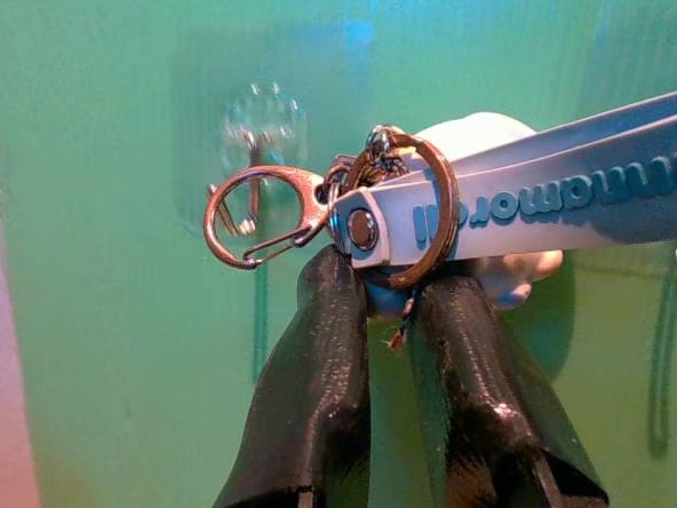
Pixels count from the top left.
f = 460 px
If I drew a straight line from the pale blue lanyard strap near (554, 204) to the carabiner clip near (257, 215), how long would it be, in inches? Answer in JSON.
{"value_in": 3.1}
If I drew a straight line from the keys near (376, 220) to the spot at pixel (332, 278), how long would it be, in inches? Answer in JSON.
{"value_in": 0.6}
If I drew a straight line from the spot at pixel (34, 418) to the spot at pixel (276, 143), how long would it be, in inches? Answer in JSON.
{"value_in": 5.6}
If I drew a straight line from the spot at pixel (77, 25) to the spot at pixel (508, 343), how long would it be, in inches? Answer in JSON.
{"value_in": 5.6}
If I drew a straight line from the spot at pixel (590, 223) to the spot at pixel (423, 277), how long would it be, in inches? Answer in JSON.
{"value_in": 1.2}
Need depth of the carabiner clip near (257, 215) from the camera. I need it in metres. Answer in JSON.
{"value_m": 0.126}
